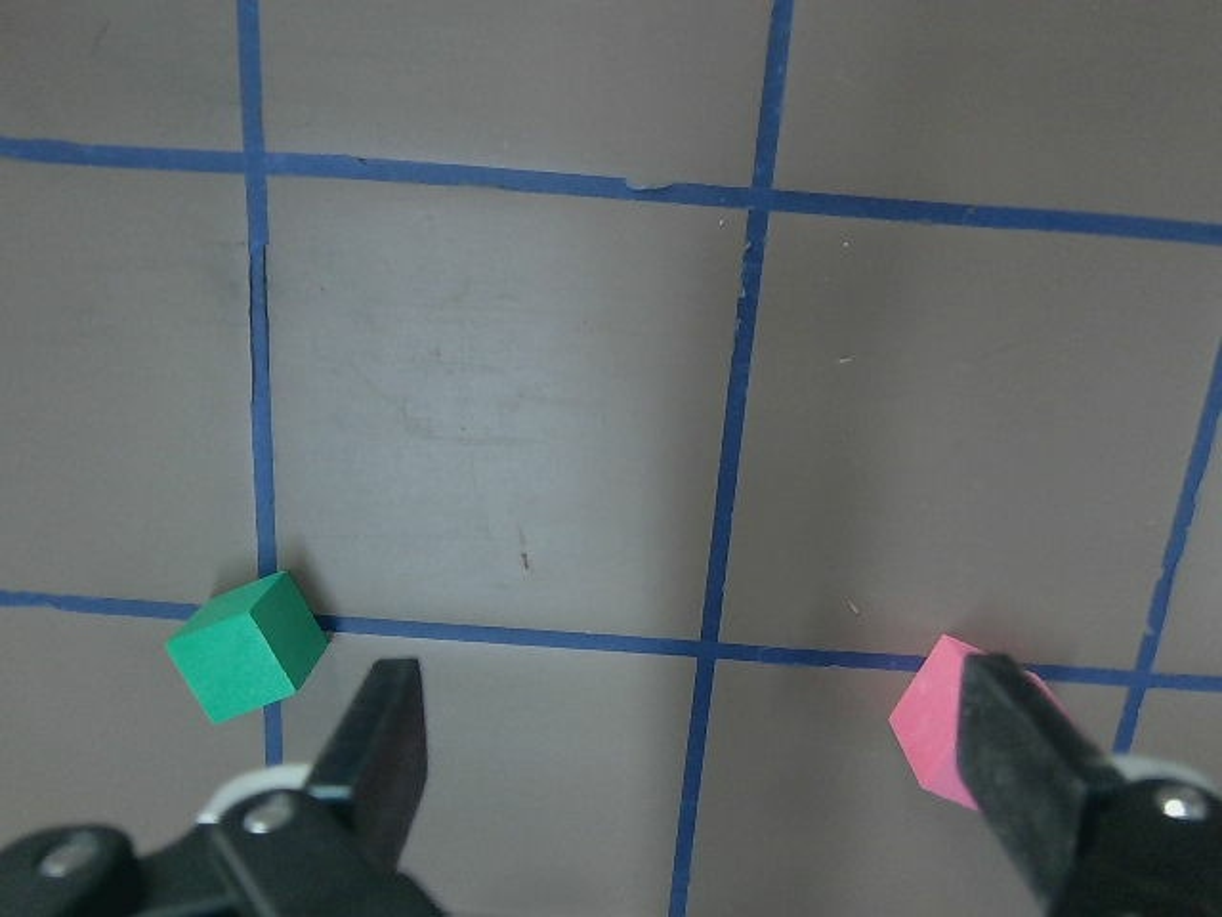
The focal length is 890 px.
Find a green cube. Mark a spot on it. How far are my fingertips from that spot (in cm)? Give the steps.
Where the fingertips would meet: pixel (690, 672), depth: about 15.9 cm
Green cube: pixel (243, 654), depth: about 43.4 cm
Forward = object depth - fingertip depth = 43.4 - 15.9 = 27.5 cm
Right of the fingertips: about -19.8 cm
Down from the fingertips: about 5.8 cm
Total distance = sqrt(forward^2 + right^2 + down^2) = sqrt(27.5^2 + (-19.8)^2 + 5.8^2) = 34.4 cm
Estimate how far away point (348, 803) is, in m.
0.108
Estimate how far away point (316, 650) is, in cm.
47.1
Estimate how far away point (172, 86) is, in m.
0.408
